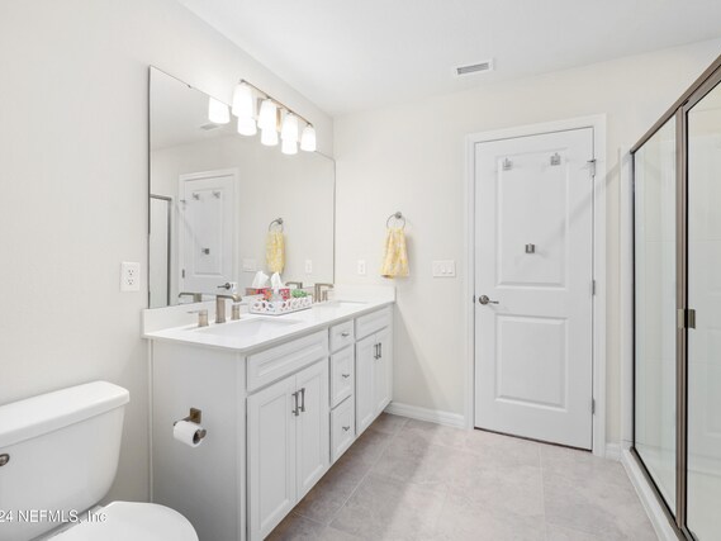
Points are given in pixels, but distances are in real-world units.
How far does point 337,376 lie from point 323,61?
6.06 ft

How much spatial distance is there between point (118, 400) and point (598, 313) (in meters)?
2.41

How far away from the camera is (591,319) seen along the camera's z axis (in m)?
2.14

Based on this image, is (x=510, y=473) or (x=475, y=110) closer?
(x=510, y=473)

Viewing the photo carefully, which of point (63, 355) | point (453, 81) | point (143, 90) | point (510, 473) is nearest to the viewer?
point (63, 355)

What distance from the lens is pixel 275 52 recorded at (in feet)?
6.86

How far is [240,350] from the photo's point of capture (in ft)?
4.19

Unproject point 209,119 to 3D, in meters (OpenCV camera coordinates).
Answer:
(-0.76, -0.76, 1.85)

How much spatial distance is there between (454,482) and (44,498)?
5.58ft

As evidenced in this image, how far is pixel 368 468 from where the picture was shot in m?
2.04

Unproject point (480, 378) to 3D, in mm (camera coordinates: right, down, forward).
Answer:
(824, 735, 2434)

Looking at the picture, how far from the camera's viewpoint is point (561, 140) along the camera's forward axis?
2.19m

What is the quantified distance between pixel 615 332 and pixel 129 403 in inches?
99.8

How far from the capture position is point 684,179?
4.70 ft

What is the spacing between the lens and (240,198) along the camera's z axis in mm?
2060

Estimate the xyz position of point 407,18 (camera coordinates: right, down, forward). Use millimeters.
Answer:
(236, -1255, 1789)

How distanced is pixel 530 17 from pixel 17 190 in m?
2.26

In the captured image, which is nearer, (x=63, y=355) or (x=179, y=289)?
(x=63, y=355)

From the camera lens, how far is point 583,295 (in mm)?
2159

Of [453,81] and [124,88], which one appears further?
[453,81]

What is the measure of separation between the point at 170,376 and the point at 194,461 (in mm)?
343

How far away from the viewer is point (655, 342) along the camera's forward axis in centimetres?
174

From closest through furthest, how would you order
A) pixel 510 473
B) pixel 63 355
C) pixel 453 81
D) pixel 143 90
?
pixel 63 355 < pixel 143 90 < pixel 510 473 < pixel 453 81
